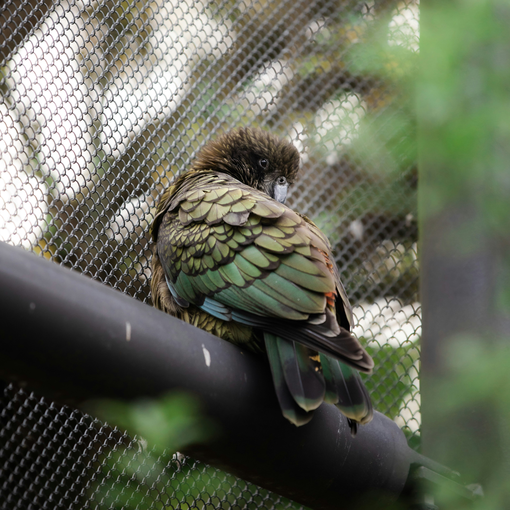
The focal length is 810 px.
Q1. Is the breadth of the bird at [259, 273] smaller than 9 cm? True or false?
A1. false

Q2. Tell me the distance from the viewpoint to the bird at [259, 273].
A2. The depth is 87.6 cm.

